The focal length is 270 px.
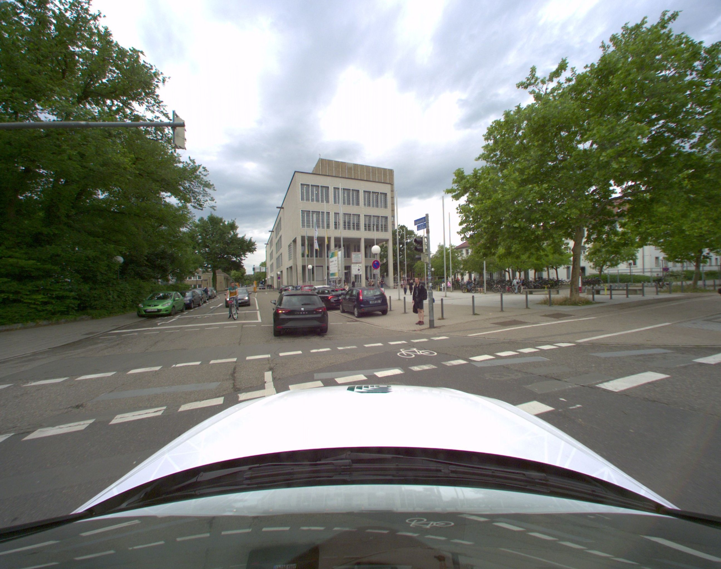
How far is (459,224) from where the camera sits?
55.6 feet

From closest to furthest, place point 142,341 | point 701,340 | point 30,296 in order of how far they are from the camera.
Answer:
point 701,340
point 142,341
point 30,296

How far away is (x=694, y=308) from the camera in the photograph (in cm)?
1120

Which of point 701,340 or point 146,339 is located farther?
point 146,339

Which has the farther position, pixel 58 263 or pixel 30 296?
pixel 58 263

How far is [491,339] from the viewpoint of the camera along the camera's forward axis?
7315mm

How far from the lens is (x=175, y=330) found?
34.3 feet

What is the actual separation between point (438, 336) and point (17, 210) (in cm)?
1933

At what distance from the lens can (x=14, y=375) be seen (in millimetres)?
5197

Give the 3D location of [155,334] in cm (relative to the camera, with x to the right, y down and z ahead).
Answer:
(-769, 185, 988)

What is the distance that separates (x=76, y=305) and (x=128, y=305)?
4639 millimetres

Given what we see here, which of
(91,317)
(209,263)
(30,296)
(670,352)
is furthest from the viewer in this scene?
(209,263)

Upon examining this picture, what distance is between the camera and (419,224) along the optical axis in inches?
387

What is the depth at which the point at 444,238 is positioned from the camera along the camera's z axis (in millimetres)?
27144

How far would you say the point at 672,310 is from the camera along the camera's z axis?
36.2 feet

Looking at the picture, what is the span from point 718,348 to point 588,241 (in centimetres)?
1182

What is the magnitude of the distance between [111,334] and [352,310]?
9.74 metres

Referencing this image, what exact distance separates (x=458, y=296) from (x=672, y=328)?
19929 millimetres

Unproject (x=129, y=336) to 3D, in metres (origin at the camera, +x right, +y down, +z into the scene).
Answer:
(-8.44, 1.89, 9.66)

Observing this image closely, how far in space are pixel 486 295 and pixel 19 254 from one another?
31.5 metres

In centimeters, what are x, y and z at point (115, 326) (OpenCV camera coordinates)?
(-1149, 198, 1238)

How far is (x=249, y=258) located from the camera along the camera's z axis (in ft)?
206

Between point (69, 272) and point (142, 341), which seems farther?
point (69, 272)
